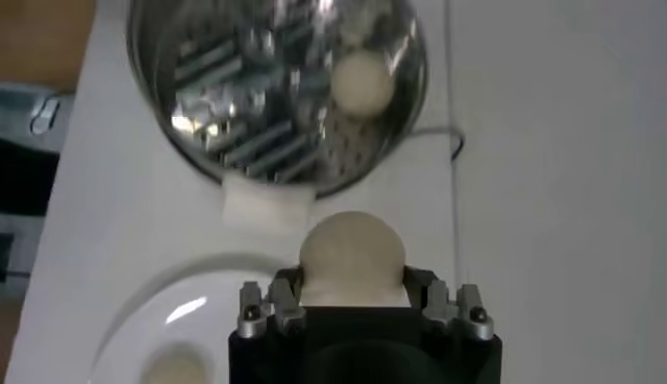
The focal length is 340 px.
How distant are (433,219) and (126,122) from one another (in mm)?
492

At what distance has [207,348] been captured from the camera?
44.4 centimetres

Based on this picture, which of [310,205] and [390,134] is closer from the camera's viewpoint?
[310,205]

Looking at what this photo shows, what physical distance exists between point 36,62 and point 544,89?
1525mm

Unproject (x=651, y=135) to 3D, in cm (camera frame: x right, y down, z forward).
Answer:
(67.4, -12.5, 72.5)

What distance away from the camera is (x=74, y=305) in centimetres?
42.7

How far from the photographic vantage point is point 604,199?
0.657 m

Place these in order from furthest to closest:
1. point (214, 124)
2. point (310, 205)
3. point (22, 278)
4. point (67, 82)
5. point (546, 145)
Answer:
point (67, 82), point (22, 278), point (546, 145), point (214, 124), point (310, 205)

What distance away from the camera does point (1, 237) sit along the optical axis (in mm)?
833

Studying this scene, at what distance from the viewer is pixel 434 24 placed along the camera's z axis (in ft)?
2.173

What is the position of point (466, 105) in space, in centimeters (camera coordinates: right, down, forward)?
(23.9, -16.2, 63.1)

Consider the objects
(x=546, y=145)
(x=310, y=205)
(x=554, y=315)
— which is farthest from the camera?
(x=546, y=145)

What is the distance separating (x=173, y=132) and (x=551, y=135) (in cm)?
67.3

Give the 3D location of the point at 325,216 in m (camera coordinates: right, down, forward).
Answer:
(-0.018, 0.035, 0.526)

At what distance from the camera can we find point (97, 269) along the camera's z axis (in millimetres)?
441

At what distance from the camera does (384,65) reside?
0.385 m

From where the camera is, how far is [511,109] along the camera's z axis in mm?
654

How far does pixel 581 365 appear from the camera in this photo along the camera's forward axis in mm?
565

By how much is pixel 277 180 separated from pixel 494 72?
0.520m

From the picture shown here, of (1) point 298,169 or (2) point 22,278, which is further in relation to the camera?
(2) point 22,278

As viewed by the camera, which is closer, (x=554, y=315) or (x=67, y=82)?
(x=554, y=315)

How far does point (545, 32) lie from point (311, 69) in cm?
60.0

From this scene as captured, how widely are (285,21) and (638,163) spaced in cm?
75.5
